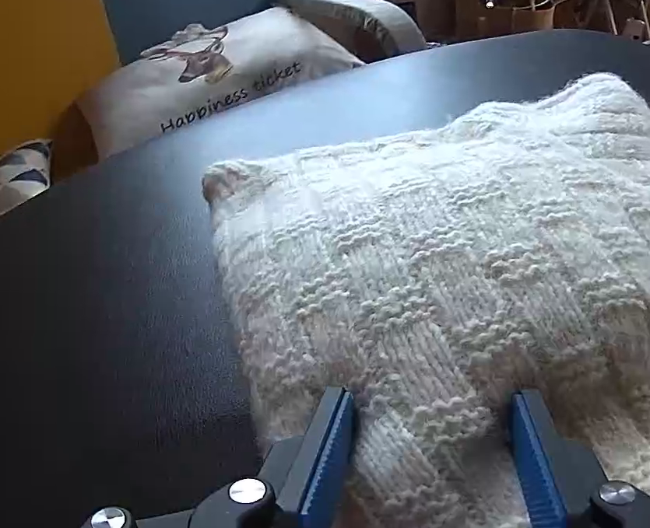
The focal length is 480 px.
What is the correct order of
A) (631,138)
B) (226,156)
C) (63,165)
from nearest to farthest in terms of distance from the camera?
(631,138) → (226,156) → (63,165)

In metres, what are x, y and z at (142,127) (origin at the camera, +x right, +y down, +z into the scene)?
(-0.330, -0.235, 0.777)

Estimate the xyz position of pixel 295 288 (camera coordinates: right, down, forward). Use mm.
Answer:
(-10, 8, 156)

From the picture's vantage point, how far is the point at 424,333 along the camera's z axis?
129 millimetres

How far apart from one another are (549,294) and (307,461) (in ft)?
0.277

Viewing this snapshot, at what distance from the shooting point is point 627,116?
18.8 cm

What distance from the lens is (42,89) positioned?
860mm

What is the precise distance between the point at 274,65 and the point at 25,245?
615mm

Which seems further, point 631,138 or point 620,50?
point 620,50

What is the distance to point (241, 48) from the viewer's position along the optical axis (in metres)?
0.843

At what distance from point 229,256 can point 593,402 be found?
13.9cm

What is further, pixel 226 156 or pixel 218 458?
pixel 226 156

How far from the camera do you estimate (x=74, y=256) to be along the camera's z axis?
32.3 centimetres

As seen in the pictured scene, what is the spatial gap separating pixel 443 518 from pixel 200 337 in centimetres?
16.4

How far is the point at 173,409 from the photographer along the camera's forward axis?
0.681 feet

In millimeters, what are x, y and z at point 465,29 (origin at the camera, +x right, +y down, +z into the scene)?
(347, -631, 1120)

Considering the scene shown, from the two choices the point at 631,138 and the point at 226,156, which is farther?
the point at 226,156

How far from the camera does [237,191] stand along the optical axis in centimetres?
21.1

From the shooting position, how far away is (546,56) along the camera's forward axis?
17.32 inches

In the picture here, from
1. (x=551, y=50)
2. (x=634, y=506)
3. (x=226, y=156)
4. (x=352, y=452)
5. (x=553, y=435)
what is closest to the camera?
(x=634, y=506)

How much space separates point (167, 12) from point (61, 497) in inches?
39.72

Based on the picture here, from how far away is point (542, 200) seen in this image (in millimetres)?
154

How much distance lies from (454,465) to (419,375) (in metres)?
0.026
